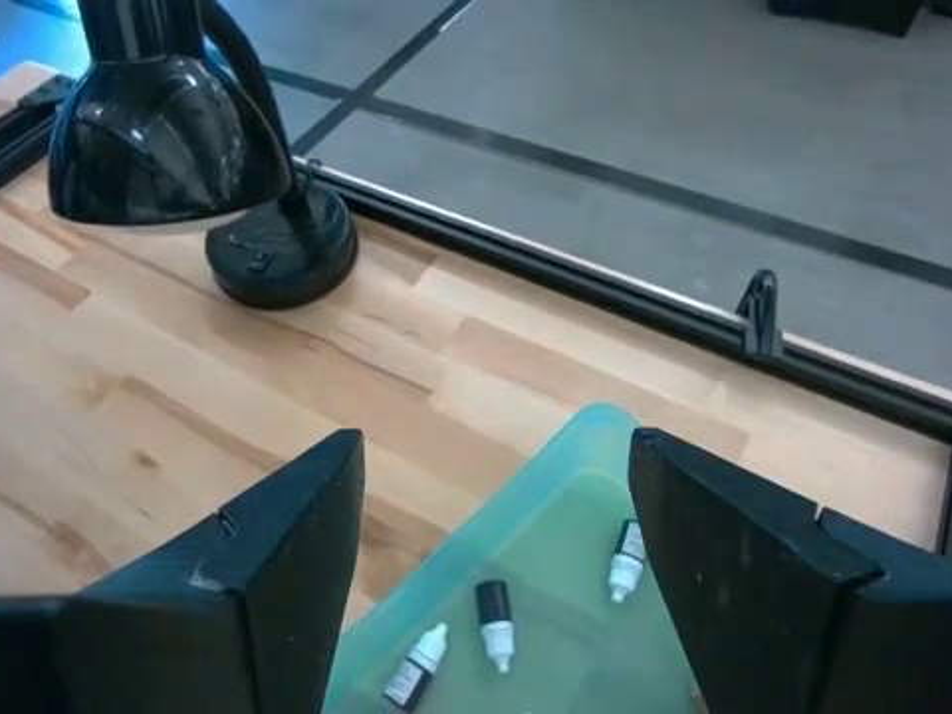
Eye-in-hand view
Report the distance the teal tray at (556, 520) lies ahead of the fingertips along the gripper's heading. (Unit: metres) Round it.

0.26 metres.

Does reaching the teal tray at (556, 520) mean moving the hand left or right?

Should be right.

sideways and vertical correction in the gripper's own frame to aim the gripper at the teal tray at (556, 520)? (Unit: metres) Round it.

You'd move 0.06 metres right and 0.19 metres down.

